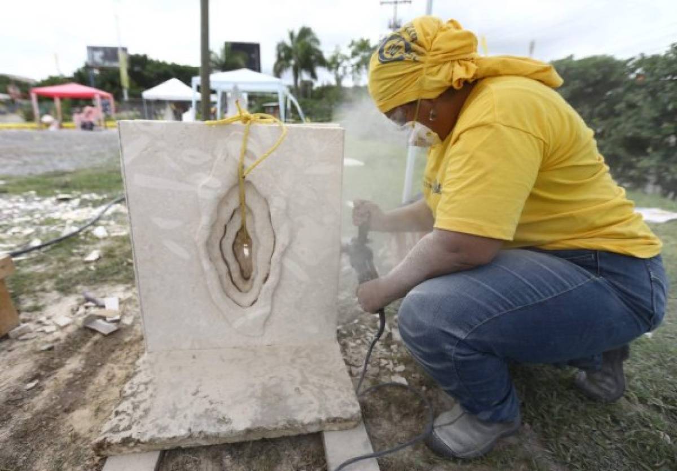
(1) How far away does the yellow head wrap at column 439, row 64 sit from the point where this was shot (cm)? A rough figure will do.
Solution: ~90cm
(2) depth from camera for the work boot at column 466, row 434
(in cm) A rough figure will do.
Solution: ~99cm
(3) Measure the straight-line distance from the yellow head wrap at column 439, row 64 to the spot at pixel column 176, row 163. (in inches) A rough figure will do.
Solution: ~25in
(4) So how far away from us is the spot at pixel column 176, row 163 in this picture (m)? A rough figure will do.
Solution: ~1.07m
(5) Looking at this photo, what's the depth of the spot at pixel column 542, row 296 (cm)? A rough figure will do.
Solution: ~88cm
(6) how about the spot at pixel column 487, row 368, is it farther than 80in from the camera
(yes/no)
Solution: no
